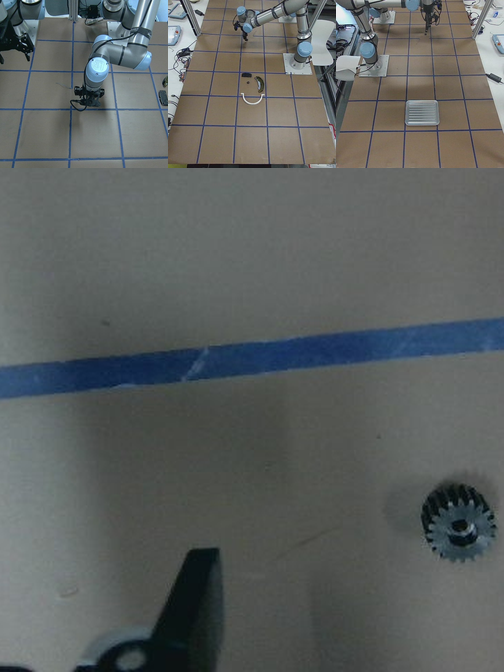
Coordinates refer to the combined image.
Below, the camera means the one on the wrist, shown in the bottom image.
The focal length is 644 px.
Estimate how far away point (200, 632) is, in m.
0.123
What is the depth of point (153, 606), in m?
0.212
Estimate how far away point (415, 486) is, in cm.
20.2
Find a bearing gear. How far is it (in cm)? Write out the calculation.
Location: (457, 523)
Edge pixels: (432, 489), (481, 554)
Size in the image = sqrt((481 - 432)**2 + (554 - 489)**2) = 81 px
True size ~ 2.4 cm
Distance = focal length * true size / size in the image = 644 * 2.4 / 81 = 19.1 cm
